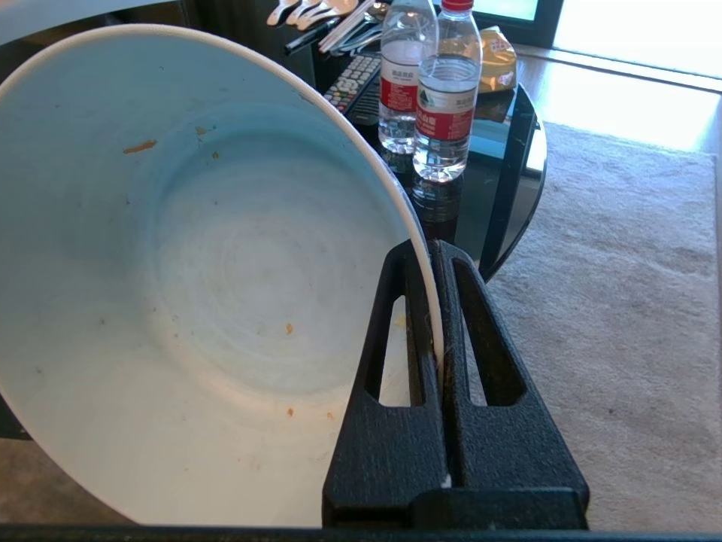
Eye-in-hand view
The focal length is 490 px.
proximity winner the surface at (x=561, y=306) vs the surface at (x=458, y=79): the surface at (x=458, y=79)
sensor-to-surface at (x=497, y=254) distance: 48.9 centimetres
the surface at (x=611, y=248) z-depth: 109.1 centimetres
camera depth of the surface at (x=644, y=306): 97.8 centimetres
